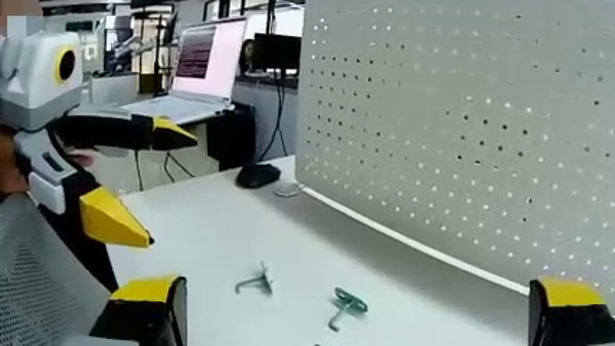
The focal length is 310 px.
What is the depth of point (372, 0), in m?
0.416
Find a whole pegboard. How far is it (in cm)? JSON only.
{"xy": [535, 131], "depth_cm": 29.7}
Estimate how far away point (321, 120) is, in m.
0.524
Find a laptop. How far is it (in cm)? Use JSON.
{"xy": [199, 95], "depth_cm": 79.6}
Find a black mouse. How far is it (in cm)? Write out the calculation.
Position in the image: (254, 175)
Edge pixels: (236, 176), (280, 176)
Span in the image = 280 - 236 = 44 px
Real span ≈ 9.0 cm
Depth = focal length · real span / span in the image = 310 · 9.0 / 44 = 63.4 cm
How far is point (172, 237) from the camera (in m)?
0.375
